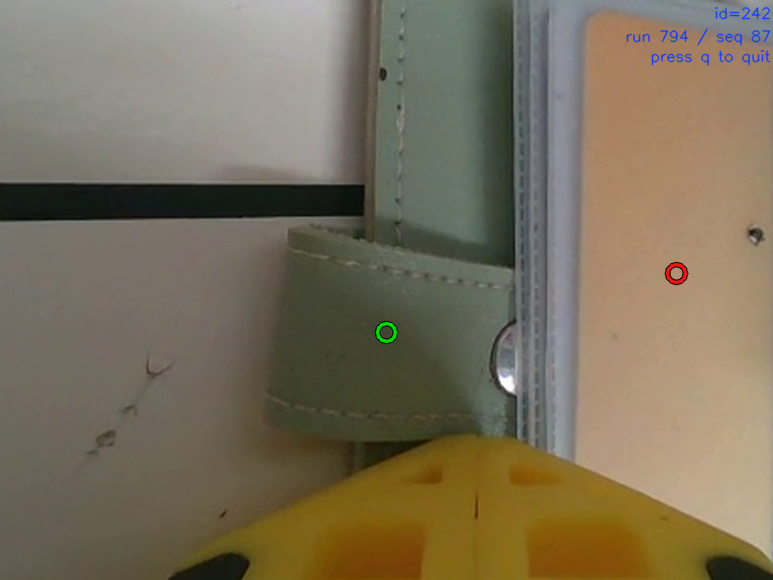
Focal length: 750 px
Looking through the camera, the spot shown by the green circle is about 0.084 m away.
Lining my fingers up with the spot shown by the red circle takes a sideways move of 0.027 m right.
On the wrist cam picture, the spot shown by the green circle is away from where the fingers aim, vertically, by 0.022 m up.
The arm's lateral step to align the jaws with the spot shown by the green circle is 0.010 m left.
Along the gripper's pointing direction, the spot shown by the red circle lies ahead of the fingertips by 0.019 m.
